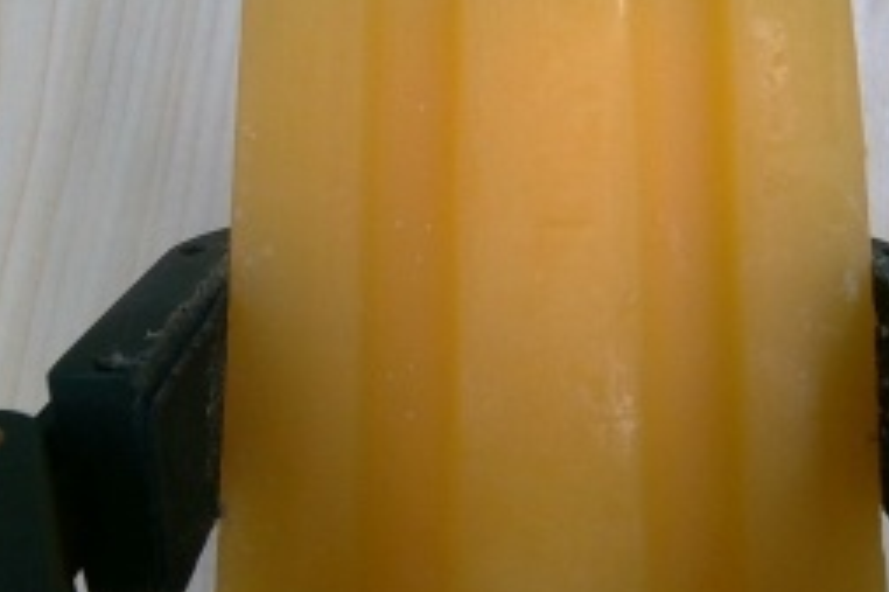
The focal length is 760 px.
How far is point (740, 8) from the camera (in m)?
0.08
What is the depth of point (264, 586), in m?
0.08
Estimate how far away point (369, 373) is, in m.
0.08
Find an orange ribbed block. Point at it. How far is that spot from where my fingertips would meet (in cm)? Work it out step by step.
Where the fingertips would meet: at (530, 275), depth ≈ 11.4 cm
Orange ribbed block: at (547, 278), depth ≈ 7.6 cm
Ahead = object depth - fingertip depth = 7.6 - 11.4 = -3.8 cm
Right of the fingertips ≈ -0.1 cm
Down from the fingertips ≈ -0.2 cm
Straight-line distance = √(ahead² + right² + down²) = √((-3.8)² + (-0.1)² + (-0.2)²) = 3.8 cm
